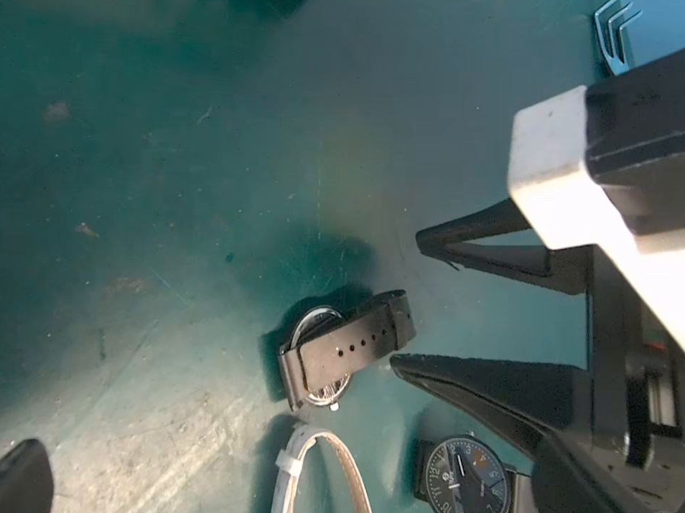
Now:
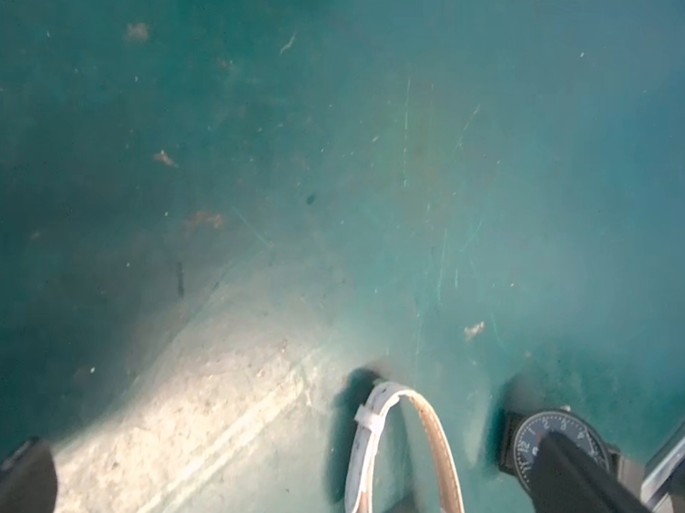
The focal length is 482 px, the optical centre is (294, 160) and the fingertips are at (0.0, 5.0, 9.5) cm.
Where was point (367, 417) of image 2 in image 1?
[286, 462]
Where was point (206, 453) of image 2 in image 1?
out of view
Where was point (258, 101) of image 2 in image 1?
[177, 169]
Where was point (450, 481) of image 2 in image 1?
out of view
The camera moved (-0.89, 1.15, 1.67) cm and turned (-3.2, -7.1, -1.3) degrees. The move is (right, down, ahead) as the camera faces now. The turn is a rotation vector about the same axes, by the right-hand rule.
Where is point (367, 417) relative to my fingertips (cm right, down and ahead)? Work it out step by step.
In image 1: (286, 462)
Lens distortion: small
Without the rotation = (286, 462) rotated by (3.2, 7.1, 1.3) degrees = (339, 427)
Shift in x = 339 − 367 = -28 px
Pixels from centre = 339 − 294 = 45 px
Depth = (focal length × move right − pixels from centre × move ahead) / shift = (482 × (-0.89) − 45 × 1.67) / (-28) = (-428.98 − 75.15) / (-28) = -504.13 / (-28) = 18.0 cm
Right of the camera ≈ 2.7 cm
Down from the camera ≈ 9.0 cm
From the fingertips = (right, down, depth) − fingertips = (2.7, 9.0, 18.0) − (0.0, 5.0, 9.5) = (2.7, 4.0, 8.5) cm
Between the fingers? no
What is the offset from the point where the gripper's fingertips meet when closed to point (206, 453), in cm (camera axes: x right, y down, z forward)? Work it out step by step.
In image 1: out of view, so can't triangulate
Estimated depth ≈ 15.4 cm
Right of the camera ≈ -2.8 cm
Down from the camera ≈ 8.7 cm
From the fingertips = (right, down, depth) − fingertips = (-2.8, 8.7, 15.4) − (0.0, 5.0, 9.5) = (-2.8, 3.7, 5.9) cm
Between the fingers? no
